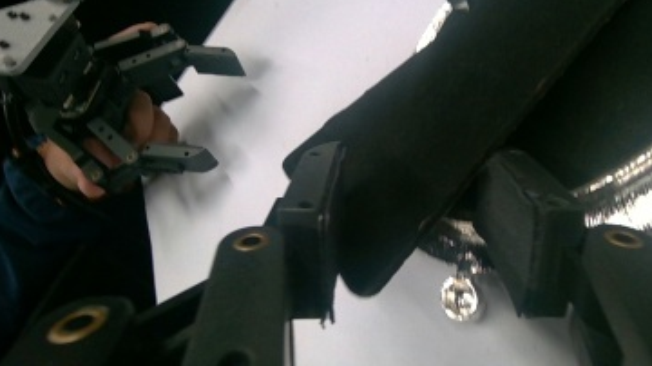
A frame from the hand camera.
(1) The small glittering stud at [459, 298] — how wide is it in reality?
Solution: 1.2 centimeters, roughly.
(2) Work out how far the small glittering stud at [459, 298] is from the camera's viewpoint.
Solution: The camera is 11.6 centimeters from the small glittering stud at [459, 298].
